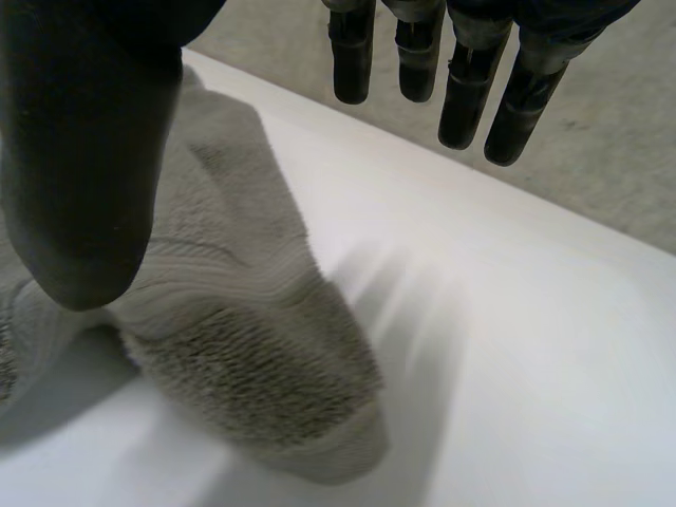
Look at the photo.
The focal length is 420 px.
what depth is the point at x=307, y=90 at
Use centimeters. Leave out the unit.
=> 69.7
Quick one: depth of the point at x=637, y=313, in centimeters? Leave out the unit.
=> 38.2
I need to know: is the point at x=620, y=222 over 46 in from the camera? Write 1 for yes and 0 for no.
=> 0
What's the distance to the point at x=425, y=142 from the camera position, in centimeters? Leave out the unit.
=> 65.3
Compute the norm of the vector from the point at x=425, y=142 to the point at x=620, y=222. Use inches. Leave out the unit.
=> 11.9
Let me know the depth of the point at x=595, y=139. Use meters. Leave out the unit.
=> 0.561
